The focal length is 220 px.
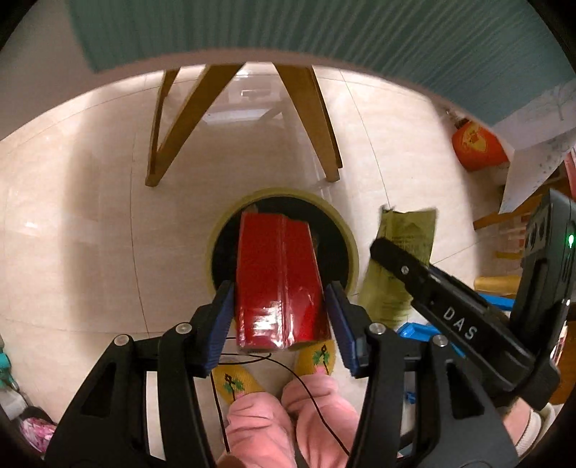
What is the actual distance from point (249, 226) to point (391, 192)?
2.208 feet

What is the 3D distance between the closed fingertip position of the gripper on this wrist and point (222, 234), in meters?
0.239

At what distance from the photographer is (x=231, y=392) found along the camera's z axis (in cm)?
41.8

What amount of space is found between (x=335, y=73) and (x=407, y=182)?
522 millimetres

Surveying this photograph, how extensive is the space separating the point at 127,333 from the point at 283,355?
0.454m

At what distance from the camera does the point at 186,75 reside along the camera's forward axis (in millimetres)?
601

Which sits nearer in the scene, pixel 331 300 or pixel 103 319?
pixel 331 300

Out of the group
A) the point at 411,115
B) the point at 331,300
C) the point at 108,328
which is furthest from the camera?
the point at 411,115

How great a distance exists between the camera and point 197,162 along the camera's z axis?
57.3 cm

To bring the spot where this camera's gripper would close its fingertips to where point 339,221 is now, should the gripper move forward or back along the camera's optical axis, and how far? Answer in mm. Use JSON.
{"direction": "forward", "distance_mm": 225}

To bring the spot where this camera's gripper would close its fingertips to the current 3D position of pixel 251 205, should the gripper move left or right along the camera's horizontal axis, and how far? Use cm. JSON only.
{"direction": "left", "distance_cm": 5.0}

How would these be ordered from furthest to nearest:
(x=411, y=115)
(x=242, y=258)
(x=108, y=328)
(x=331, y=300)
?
(x=411, y=115) → (x=108, y=328) → (x=242, y=258) → (x=331, y=300)

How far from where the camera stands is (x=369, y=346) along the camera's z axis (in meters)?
0.065

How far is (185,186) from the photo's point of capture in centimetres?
55.9

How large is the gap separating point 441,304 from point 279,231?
0.107 metres

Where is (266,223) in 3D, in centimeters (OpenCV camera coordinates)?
(-0.9, -0.2, 14.0)

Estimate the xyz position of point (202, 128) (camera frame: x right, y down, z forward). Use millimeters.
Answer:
(-238, -293, 588)

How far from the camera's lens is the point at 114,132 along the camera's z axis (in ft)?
1.756

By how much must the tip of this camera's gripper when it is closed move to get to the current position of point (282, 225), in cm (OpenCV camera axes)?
(0.0, -3.5, 0.8)

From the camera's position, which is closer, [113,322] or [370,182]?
[113,322]

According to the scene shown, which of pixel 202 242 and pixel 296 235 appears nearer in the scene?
pixel 296 235

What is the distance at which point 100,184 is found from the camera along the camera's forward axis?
1.660 feet

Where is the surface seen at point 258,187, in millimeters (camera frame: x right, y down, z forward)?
(-63, -106, 597)

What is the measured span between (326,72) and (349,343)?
0.935m

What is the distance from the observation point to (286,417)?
0.360 meters

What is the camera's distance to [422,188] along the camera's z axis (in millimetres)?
706

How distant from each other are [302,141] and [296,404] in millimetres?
714
